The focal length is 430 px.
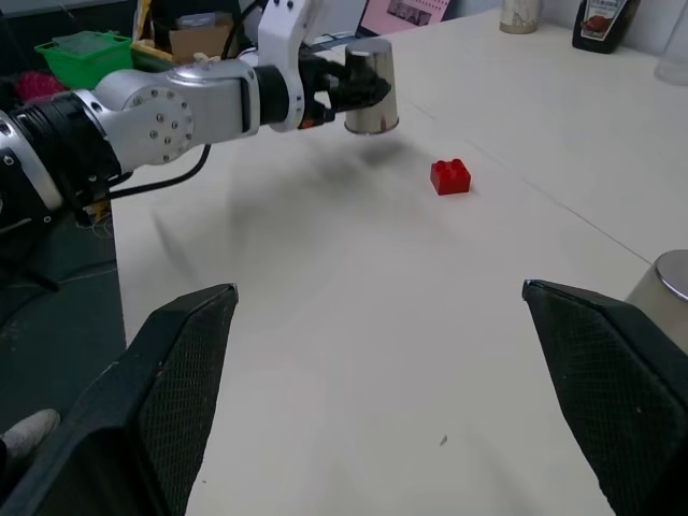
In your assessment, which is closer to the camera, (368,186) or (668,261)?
(668,261)

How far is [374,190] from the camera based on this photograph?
41.9cm

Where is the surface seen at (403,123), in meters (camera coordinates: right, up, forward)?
(0.079, 0.163, 0.514)

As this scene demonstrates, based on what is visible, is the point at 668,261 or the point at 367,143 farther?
the point at 367,143

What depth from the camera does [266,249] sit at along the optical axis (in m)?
0.364

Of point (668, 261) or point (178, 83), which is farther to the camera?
point (178, 83)

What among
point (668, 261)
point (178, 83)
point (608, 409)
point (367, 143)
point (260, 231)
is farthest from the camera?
point (367, 143)

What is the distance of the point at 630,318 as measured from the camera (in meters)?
0.073

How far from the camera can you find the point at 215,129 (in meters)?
0.326

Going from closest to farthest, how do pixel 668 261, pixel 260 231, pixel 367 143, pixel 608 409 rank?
1. pixel 608 409
2. pixel 668 261
3. pixel 260 231
4. pixel 367 143

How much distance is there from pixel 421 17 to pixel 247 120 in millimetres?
844

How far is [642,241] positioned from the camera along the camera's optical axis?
35.5 cm

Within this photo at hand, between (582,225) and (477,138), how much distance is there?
0.542ft

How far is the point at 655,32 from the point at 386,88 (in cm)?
49.6

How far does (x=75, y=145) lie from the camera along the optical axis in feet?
0.869

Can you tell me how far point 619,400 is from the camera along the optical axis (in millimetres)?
69

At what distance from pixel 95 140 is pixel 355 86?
0.225m

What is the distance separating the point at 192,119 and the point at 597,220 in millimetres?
350

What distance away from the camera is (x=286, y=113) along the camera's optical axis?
0.355m

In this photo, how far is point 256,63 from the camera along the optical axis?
361 mm

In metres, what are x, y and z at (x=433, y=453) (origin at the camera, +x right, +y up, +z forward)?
(0.054, -0.110, 0.238)

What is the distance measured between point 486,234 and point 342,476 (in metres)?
0.234

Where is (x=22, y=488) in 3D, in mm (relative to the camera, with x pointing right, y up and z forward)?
(-38, -28, 50)
